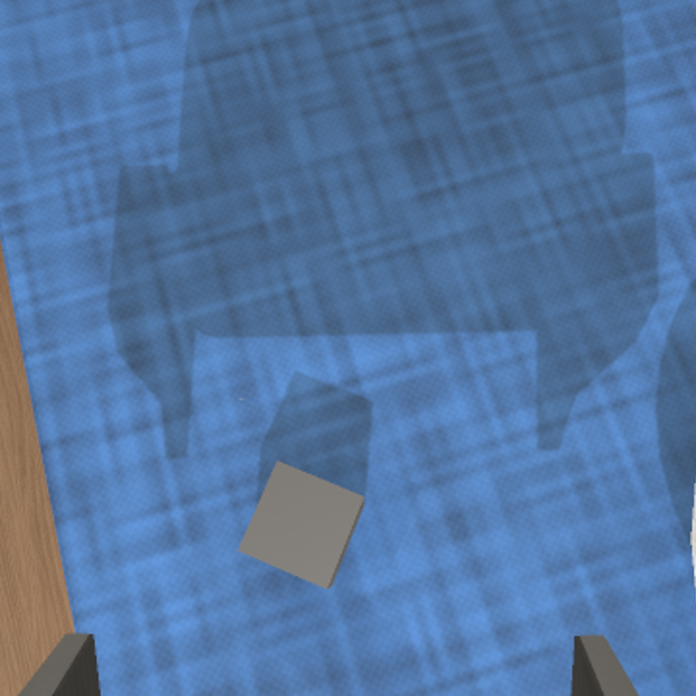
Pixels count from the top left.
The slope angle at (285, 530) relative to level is 0°.
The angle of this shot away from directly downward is 16°.
